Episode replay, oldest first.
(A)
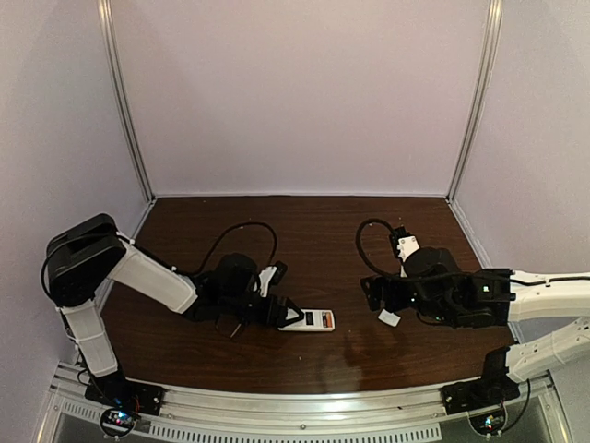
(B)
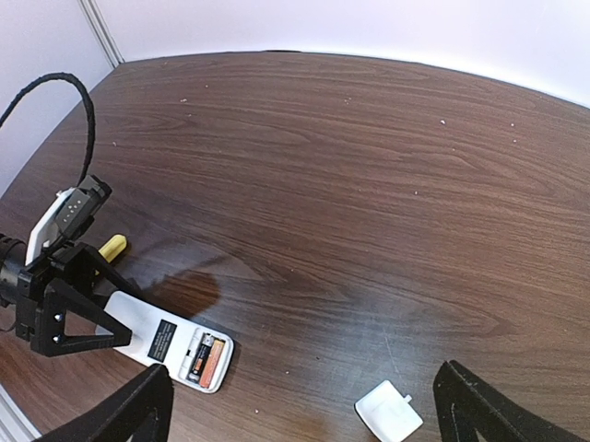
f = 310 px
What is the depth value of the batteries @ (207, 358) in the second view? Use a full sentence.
The batteries @ (207, 358) in the second view lies at roughly 23.7 cm from the camera.
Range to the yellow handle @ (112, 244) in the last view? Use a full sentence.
The z-distance from the camera to the yellow handle @ (112, 244) in the last view is 31.5 cm.
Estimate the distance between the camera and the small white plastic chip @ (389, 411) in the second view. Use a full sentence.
In camera coordinates, the small white plastic chip @ (389, 411) in the second view has a depth of 20.5 cm.
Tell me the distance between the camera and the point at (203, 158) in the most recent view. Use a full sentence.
The camera sees the point at (203, 158) in the most recent view at a depth of 39.3 cm.
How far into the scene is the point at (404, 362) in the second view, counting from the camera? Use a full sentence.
From the look of it, the point at (404, 362) in the second view is 22.8 cm from the camera.
